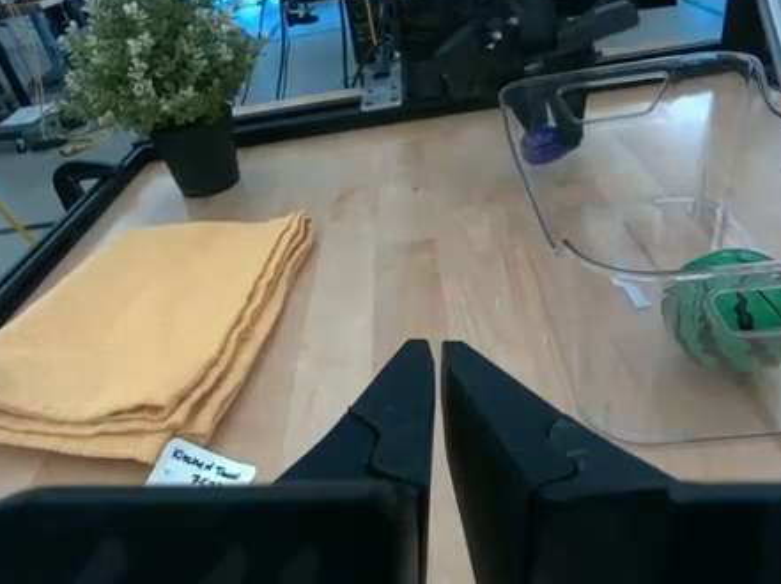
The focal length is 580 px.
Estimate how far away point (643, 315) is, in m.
0.33
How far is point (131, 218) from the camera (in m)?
0.58
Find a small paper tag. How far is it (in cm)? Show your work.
Pixel: (188, 466)
Edge pixels: (157, 461), (253, 465)
Size in pixels = √((253 - 157)² + (465 - 461)²) = 96 px
True size ≈ 4.9 cm
Distance = focal length × true size / size in pixels = 580 × 4.9 / 96 = 29.6 cm
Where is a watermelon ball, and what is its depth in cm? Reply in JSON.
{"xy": [755, 308], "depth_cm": 26.3}
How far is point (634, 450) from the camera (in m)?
0.27
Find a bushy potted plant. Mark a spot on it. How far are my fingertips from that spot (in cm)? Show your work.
Where the fingertips would meet: at (440, 370), depth ≈ 11.0 cm
Bushy potted plant: at (160, 50), depth ≈ 48.2 cm
Ahead = object depth - fingertip depth = 48.2 - 11.0 = 37.2 cm
Right of the fingertips ≈ -20.2 cm
Down from the fingertips ≈ -20.5 cm
Distance = √(ahead² + right² + down²) = √(37.2² + (-20.2)² + (-20.5)²) = 47.0 cm
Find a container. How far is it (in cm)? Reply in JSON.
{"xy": [778, 337], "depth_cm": 26.0}
